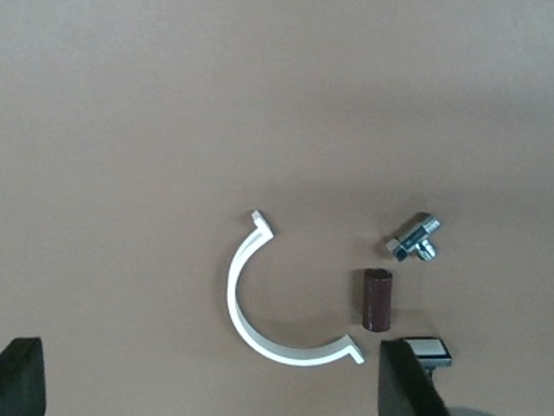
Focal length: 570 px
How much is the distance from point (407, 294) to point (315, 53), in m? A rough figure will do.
about 0.28m
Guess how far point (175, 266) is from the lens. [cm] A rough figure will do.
about 61cm
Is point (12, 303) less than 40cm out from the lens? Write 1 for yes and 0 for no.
0
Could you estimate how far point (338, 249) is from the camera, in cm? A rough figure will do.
about 62cm
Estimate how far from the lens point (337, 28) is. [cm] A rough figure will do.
about 56cm
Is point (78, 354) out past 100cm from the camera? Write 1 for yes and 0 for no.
0
